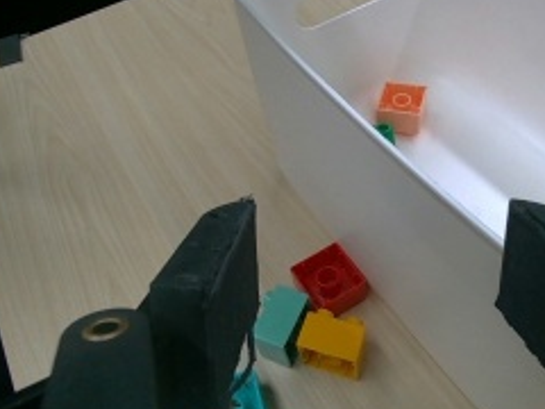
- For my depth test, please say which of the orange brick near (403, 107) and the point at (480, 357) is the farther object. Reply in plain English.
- Looking at the orange brick near (403, 107) and the point at (480, 357), the one further back is the orange brick near (403, 107).
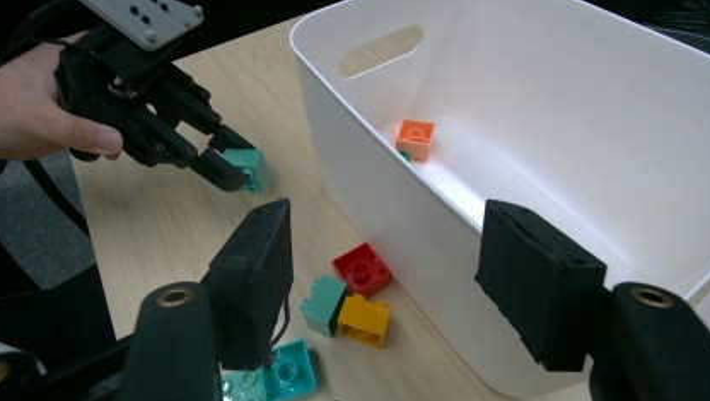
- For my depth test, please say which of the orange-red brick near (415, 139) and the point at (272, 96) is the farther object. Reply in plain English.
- Looking at the orange-red brick near (415, 139) and the point at (272, 96), the one further back is the point at (272, 96).
